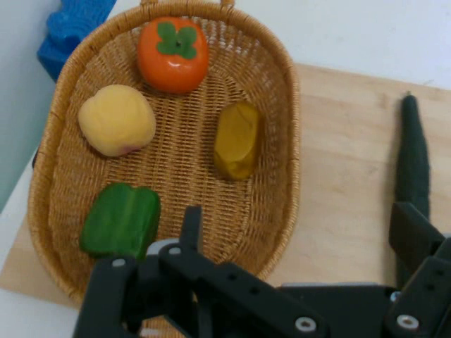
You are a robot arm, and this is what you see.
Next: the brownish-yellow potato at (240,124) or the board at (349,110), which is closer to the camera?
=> The brownish-yellow potato
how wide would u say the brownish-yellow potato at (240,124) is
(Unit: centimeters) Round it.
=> 5 cm
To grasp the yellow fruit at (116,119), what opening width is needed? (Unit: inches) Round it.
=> 3 in
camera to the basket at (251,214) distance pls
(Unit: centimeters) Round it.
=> 47 cm
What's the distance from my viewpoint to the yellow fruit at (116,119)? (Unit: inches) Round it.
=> 18 in
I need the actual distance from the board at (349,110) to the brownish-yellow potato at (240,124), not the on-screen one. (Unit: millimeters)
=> 157 mm
